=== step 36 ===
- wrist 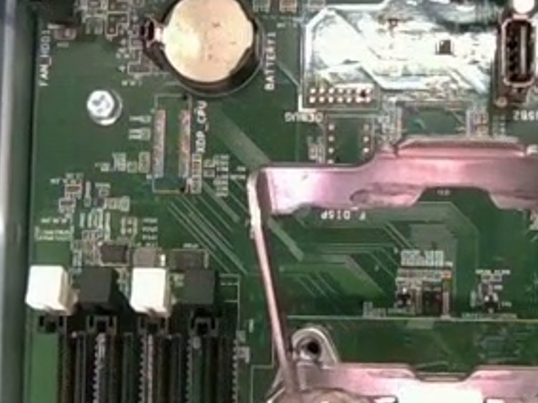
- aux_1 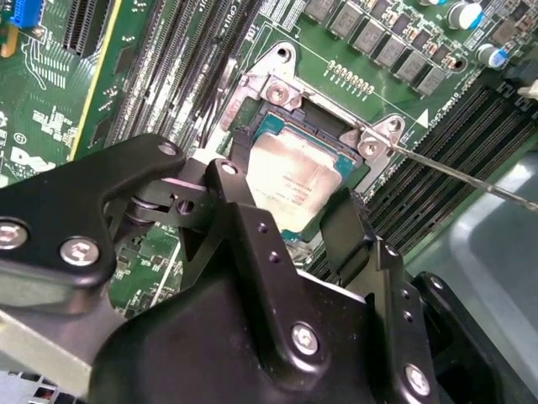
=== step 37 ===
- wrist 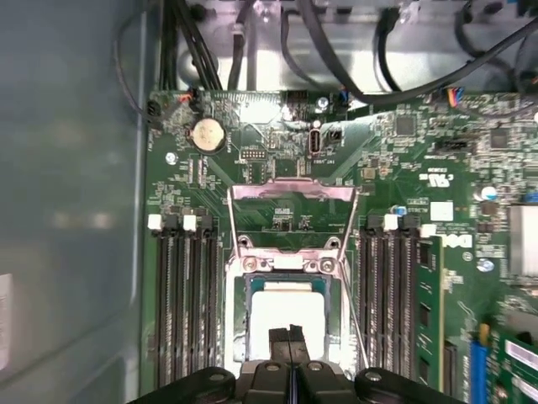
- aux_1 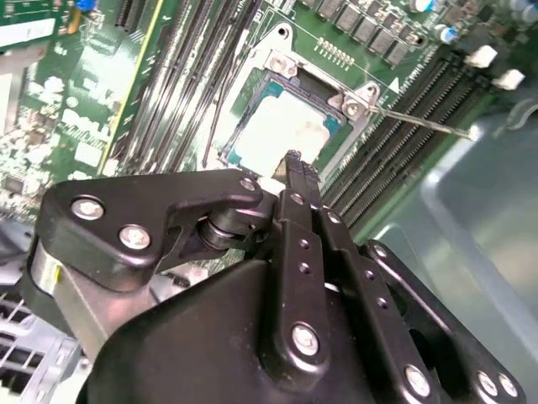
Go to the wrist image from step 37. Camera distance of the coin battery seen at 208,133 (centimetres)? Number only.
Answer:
20.5
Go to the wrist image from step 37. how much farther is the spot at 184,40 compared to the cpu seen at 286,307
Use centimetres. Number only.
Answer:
3.3
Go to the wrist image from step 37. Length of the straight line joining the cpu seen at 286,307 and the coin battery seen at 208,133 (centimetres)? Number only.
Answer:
11.4
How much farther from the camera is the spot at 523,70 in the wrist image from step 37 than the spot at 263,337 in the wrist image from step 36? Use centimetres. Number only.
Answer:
5.4
